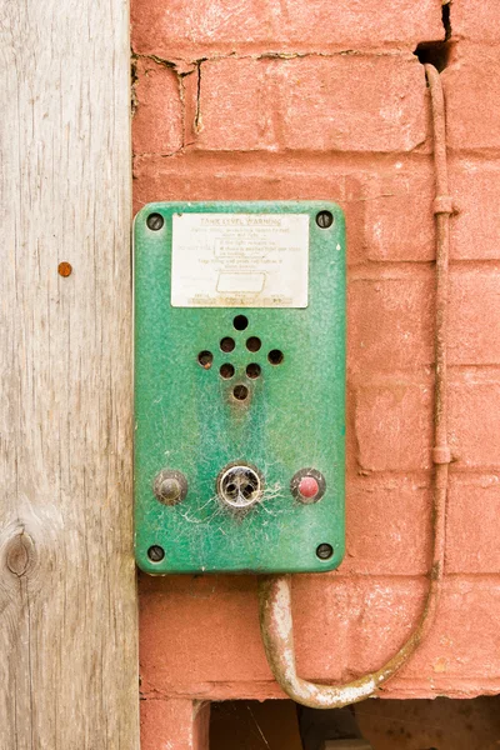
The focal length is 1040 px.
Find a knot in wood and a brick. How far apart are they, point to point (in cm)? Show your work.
Knot in wood: at (19, 554), depth ≈ 77.8 cm
Brick: at (315, 103), depth ≈ 79.1 cm
Difference across the image ≈ 40.9 cm
Depth difference = 79.1 − 77.8 = 1.3 cm
Total distance = √(difference across the image² + depth difference²) = √(40.9² + 1.3²) = 40.9 cm
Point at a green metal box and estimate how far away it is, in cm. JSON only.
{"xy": [239, 386], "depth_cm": 74.6}
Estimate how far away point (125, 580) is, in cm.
78.4
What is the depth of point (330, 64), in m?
0.790
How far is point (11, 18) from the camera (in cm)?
77.3
